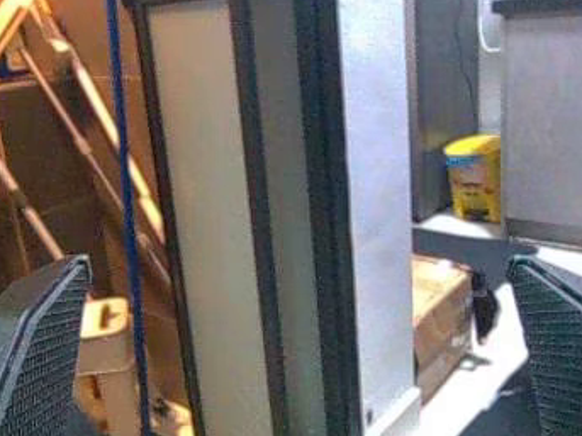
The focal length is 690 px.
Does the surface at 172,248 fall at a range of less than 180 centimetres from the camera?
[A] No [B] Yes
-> B
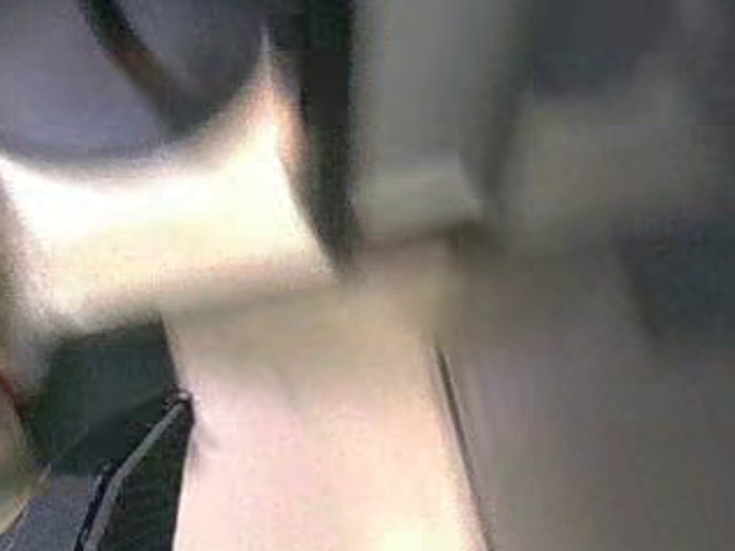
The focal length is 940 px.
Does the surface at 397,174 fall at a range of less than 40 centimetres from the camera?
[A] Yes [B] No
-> B
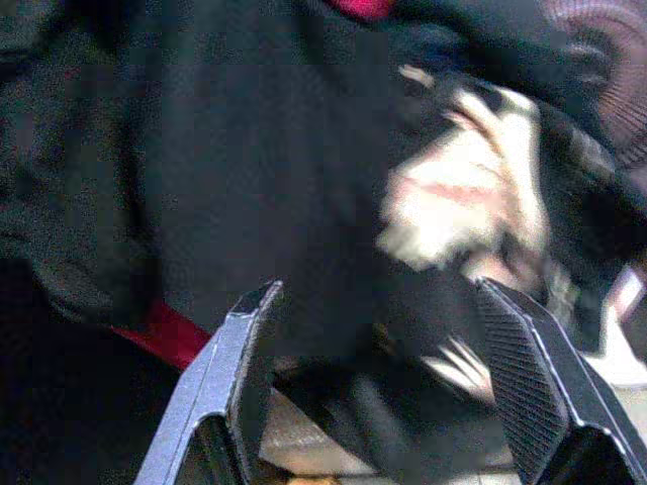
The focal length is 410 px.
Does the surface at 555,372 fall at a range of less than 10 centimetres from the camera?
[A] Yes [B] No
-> A
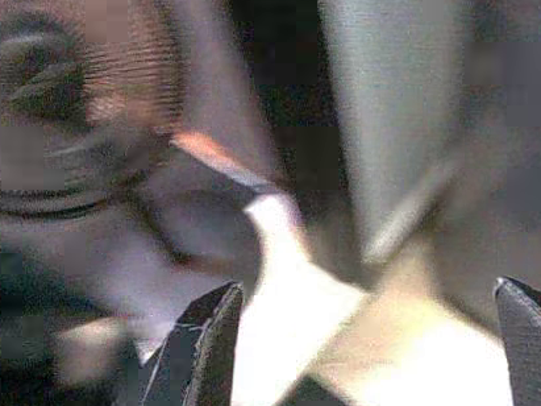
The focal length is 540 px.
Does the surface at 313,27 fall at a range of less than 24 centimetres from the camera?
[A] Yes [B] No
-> B
